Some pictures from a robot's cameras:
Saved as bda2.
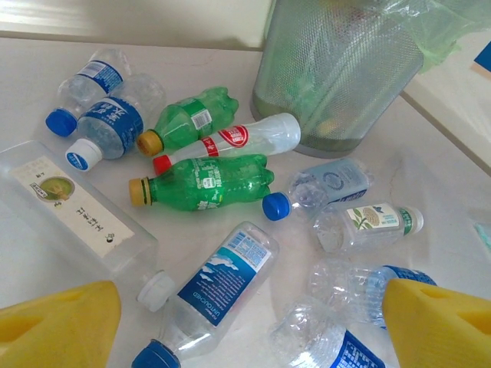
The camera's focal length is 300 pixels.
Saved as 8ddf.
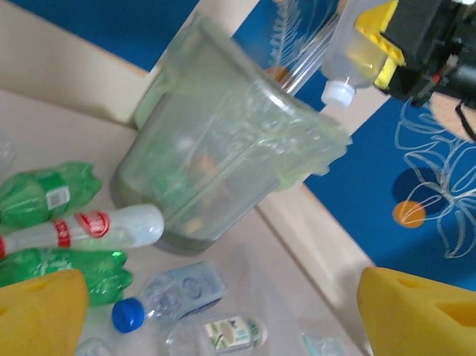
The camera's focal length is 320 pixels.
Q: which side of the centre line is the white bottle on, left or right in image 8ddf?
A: left
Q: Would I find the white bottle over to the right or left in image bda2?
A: left
